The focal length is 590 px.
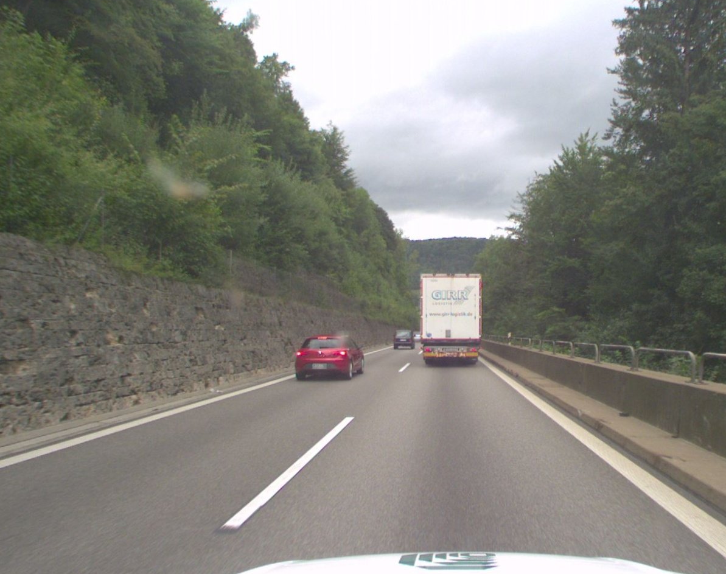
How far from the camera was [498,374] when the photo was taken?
20.2 meters

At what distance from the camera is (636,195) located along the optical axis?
23.2 m

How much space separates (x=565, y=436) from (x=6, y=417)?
800cm

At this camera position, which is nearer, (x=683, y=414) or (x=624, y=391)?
(x=683, y=414)

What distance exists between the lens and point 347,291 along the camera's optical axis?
172ft

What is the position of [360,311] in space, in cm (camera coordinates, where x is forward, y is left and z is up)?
(4980, -18, -217)

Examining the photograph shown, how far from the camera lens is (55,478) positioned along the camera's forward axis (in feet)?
21.8

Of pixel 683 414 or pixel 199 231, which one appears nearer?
pixel 683 414

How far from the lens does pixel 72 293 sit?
38.2 ft

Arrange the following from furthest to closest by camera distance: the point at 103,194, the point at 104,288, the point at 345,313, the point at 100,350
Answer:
the point at 345,313 → the point at 103,194 → the point at 104,288 → the point at 100,350

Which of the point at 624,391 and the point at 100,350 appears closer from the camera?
the point at 624,391

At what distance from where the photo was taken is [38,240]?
11.6 meters

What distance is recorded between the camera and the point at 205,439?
871cm

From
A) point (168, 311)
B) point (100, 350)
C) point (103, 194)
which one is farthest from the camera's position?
point (168, 311)

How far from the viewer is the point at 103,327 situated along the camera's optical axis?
1229 centimetres

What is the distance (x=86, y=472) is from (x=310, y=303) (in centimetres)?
2511

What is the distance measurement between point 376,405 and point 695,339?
13676mm

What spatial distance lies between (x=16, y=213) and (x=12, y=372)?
288 cm

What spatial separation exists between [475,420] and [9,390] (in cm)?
710

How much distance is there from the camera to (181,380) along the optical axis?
1469 cm

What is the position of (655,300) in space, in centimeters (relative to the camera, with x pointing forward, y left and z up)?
(2282, -1209, -52)

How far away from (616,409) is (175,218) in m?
12.1

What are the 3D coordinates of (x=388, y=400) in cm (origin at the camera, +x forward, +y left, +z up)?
(1301, -65, -251)
